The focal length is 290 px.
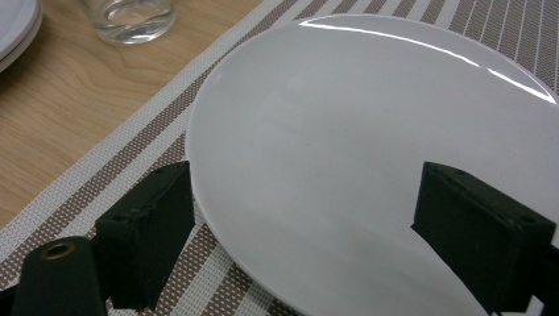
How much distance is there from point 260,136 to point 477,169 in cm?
11.6

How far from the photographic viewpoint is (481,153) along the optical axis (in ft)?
0.502

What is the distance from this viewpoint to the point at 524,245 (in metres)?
0.060

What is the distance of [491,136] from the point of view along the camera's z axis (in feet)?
0.521

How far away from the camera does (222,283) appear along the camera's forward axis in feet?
0.397

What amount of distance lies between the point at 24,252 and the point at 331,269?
0.137 meters

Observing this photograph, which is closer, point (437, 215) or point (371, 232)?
point (437, 215)

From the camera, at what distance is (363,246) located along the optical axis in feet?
0.411

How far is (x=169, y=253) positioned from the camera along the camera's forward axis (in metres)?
0.076

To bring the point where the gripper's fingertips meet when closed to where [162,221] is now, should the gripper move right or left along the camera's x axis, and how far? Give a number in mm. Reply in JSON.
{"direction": "left", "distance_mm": 38}

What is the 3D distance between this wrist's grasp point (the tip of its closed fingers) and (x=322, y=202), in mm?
33

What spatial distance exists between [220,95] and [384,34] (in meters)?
0.123

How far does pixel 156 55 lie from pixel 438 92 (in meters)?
0.195

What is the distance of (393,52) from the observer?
0.195 m

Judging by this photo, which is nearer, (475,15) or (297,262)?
(297,262)

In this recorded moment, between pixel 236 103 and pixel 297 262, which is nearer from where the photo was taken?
pixel 297 262

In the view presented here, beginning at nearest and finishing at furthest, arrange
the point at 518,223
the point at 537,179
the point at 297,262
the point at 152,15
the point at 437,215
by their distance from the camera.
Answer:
the point at 518,223
the point at 437,215
the point at 297,262
the point at 537,179
the point at 152,15

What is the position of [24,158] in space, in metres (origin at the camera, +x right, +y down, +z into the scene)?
(-0.142, 0.001, 0.159)

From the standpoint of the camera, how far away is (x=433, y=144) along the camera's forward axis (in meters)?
0.157

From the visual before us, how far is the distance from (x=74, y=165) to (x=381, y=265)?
0.539 ft

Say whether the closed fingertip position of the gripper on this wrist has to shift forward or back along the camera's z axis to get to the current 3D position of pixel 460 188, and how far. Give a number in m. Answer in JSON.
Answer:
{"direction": "back", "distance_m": 0.037}

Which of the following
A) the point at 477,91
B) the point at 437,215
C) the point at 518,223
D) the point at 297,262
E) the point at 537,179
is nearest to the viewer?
the point at 518,223

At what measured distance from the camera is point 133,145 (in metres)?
0.163

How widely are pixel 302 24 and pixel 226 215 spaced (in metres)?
0.145

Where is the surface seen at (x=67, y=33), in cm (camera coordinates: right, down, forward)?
(-16.9, -10.0, 22.7)

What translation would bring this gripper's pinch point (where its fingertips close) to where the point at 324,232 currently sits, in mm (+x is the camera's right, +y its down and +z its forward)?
(12, 27, 17)

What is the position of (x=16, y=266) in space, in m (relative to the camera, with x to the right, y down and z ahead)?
(-0.102, 0.043, 0.111)
